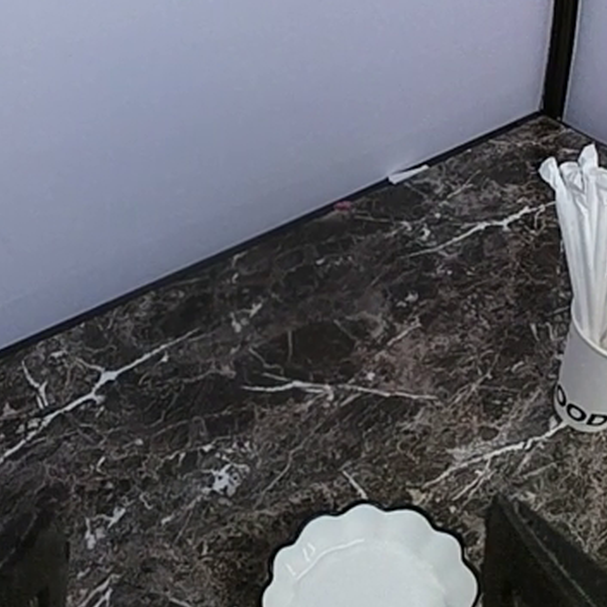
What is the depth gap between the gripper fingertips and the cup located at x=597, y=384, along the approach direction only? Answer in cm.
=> The approach-axis offset between the TCP and the cup located at x=597, y=384 is 24.2 cm.
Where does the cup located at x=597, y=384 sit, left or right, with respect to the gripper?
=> Compared with the jaws, the cup located at x=597, y=384 is off to the right.
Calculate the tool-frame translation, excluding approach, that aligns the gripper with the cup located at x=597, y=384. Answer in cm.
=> To line the gripper up with the cup located at x=597, y=384 in its own frame, it should move 24.8 cm right and 17.4 cm down.
